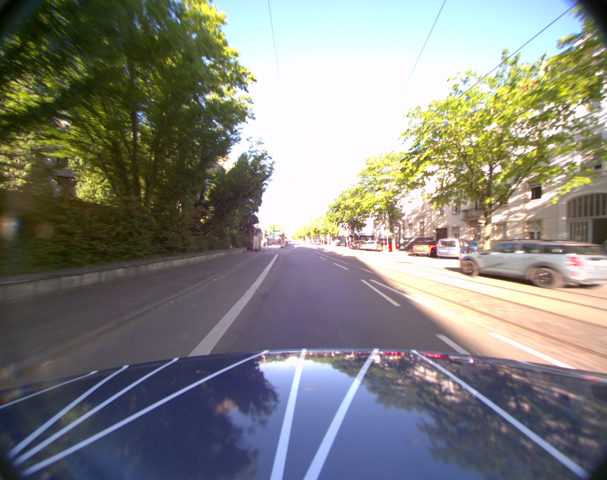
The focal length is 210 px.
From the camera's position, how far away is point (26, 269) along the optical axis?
17.8 ft

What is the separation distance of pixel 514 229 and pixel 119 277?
26184 mm

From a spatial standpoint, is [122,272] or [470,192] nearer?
[122,272]

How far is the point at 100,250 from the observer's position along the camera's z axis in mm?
7312

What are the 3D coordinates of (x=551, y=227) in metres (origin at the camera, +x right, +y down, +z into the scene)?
(17.71, -1.09, 15.32)

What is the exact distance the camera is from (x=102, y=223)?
749cm

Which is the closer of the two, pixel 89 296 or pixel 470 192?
pixel 89 296

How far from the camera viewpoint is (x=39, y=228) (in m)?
6.59

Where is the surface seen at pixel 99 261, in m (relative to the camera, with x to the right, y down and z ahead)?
(-7.31, 0.69, 7.59)

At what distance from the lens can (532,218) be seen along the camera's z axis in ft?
54.0

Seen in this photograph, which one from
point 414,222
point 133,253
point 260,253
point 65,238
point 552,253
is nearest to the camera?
point 65,238

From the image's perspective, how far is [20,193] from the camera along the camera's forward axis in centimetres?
548

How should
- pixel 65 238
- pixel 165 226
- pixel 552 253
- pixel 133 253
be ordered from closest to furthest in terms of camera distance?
pixel 65 238
pixel 552 253
pixel 133 253
pixel 165 226

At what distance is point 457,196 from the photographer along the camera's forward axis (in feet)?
63.9

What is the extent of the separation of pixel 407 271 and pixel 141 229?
41.8ft

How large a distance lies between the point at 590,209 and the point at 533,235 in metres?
3.34

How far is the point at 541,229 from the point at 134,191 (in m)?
26.1

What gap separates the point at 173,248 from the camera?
35.8 ft

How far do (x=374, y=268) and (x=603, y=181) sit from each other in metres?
14.8

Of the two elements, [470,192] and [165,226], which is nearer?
[165,226]

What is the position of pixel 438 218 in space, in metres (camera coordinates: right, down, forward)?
(16.87, -3.06, 26.95)

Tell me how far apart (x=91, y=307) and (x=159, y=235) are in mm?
5961

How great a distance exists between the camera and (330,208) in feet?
136
